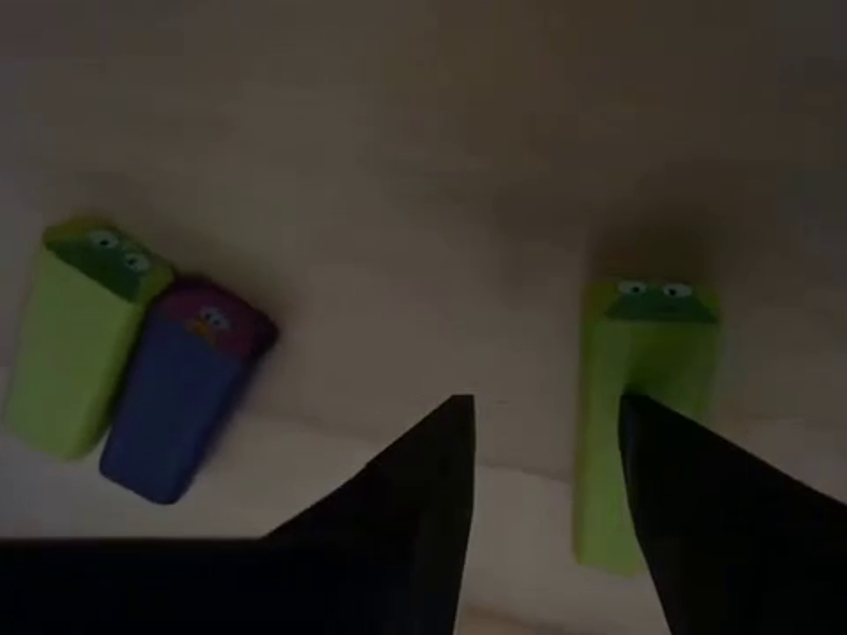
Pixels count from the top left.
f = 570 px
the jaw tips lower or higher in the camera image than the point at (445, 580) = higher
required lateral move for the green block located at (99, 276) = left
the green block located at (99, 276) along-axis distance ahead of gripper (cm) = 1.8
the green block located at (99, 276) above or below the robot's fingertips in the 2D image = above
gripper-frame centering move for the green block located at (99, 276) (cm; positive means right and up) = [-9.4, 2.4]
